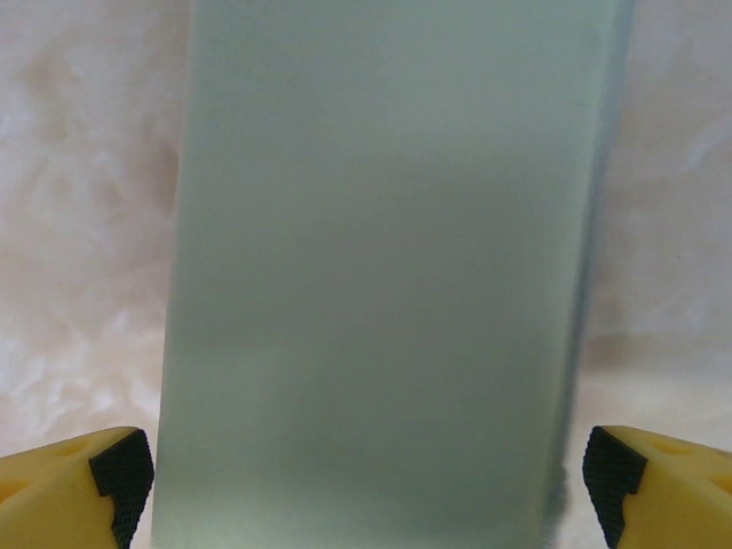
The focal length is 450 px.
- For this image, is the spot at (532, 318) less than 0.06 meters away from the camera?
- No
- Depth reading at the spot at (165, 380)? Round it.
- 0.13 meters
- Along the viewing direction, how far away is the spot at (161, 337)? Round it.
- 0.13 meters
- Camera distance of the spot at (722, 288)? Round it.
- 0.11 meters
